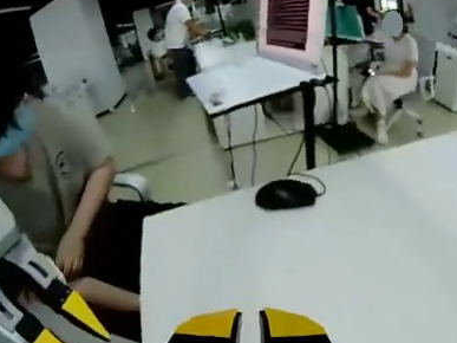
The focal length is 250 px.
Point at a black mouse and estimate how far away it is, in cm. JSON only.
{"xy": [280, 194], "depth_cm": 45.0}
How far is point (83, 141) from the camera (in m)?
0.595
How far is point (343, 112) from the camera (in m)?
2.020
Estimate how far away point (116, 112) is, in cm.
372.8
